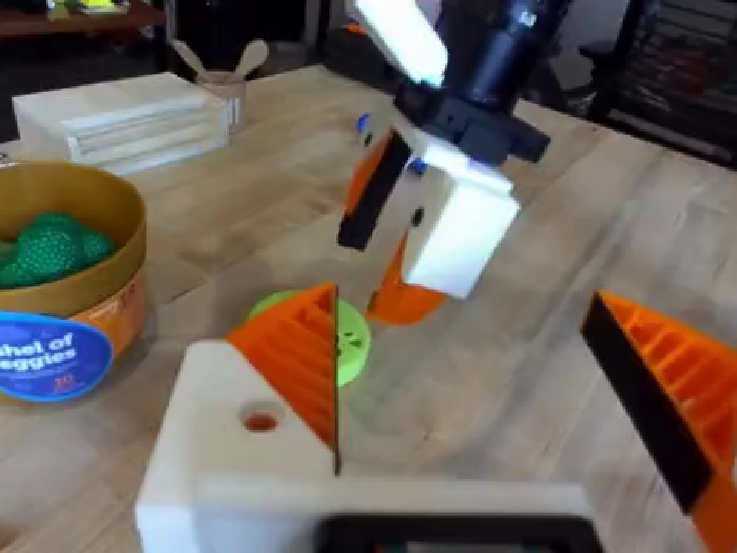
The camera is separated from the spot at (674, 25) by 64.9 inches.
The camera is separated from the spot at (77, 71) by 109.3 inches.
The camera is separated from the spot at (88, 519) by 10.8 inches.
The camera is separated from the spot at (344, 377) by 14.7 inches.
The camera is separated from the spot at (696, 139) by 67.2 inches.
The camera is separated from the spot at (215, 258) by 18.5 inches.
